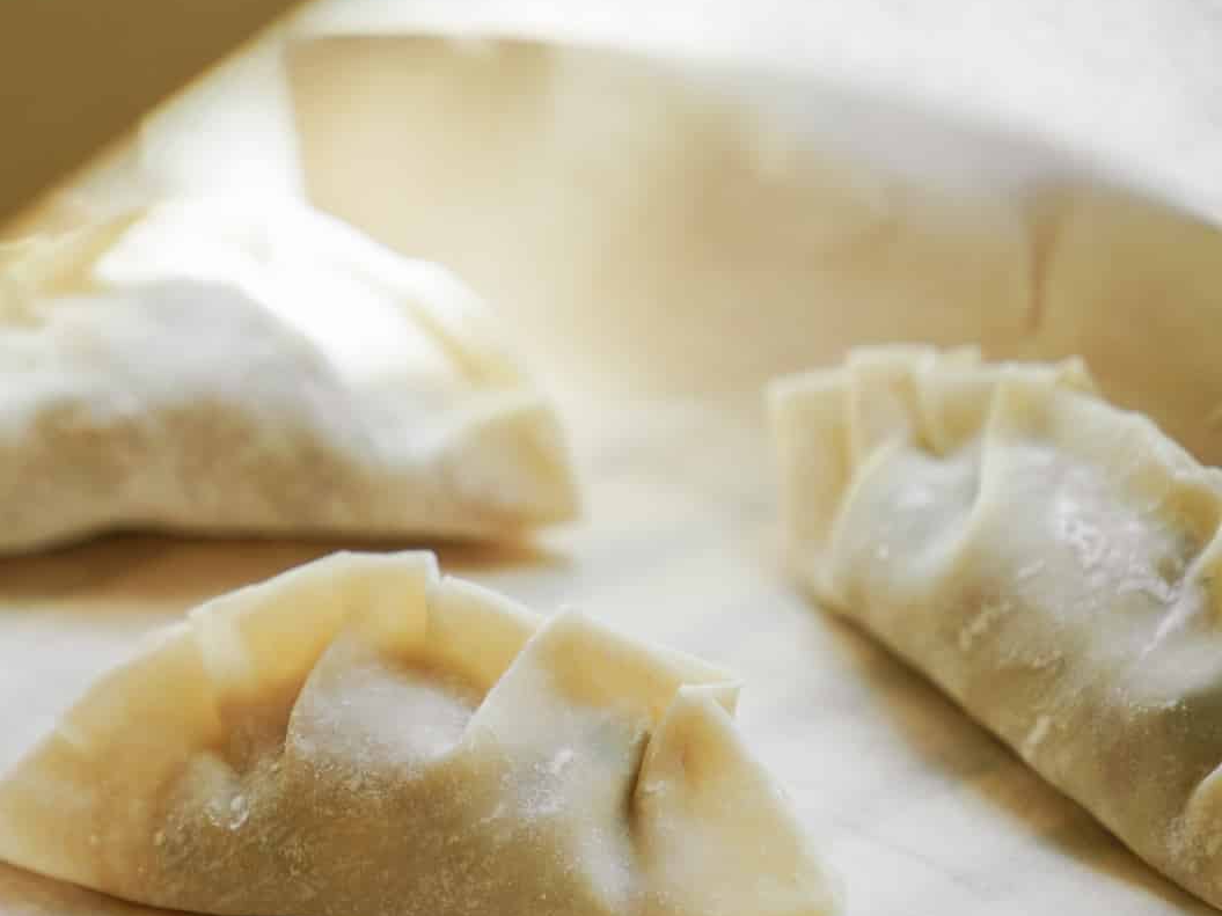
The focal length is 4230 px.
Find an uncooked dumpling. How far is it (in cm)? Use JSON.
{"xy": [415, 771], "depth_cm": 41.2}
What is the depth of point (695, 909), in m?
0.407
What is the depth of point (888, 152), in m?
0.483
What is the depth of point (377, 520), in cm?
47.2
